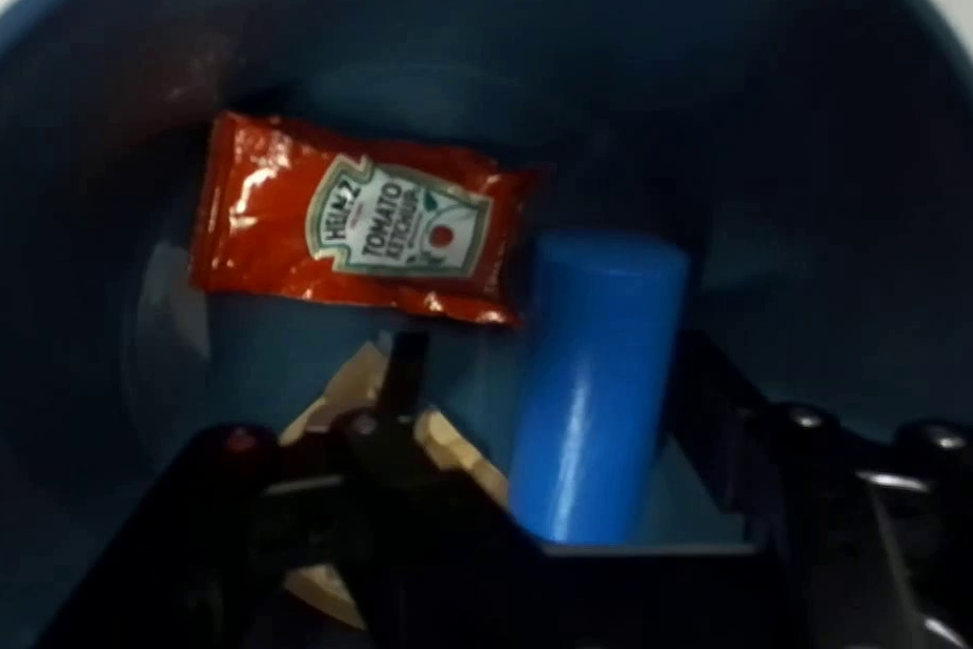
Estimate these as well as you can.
If the red ketchup packet seen at column 365, row 218 slid steadily rightward across the picture while the blue cylinder block seen at column 591, row 386 stayed put, would their side-to-side gap shrink at first? Return JSON.
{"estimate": "yes"}
Suppose the frame were flipped horizontally; would the red ketchup packet seen at column 365, row 218 then be rightward of the blue cylinder block seen at column 591, row 386? Return JSON.
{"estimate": "yes"}
